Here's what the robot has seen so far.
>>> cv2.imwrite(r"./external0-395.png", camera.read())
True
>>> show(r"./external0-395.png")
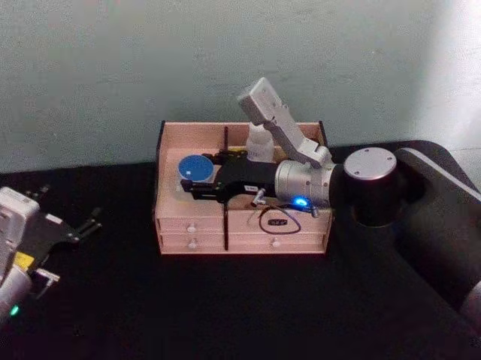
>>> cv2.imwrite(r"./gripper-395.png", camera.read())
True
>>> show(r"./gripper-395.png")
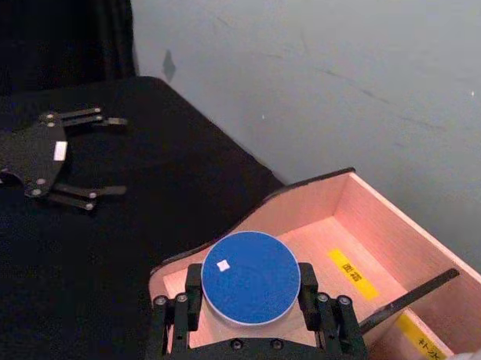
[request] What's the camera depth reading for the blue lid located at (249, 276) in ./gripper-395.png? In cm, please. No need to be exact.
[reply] Roughly 15 centimetres
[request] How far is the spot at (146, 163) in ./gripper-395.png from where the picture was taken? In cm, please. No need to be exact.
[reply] Roughly 49 centimetres
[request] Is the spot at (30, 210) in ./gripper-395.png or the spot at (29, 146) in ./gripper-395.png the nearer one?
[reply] The spot at (29, 146) in ./gripper-395.png
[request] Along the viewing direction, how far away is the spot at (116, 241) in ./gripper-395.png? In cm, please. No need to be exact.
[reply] Roughly 36 centimetres
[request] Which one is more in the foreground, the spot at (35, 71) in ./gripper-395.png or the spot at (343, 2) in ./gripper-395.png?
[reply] The spot at (343, 2) in ./gripper-395.png
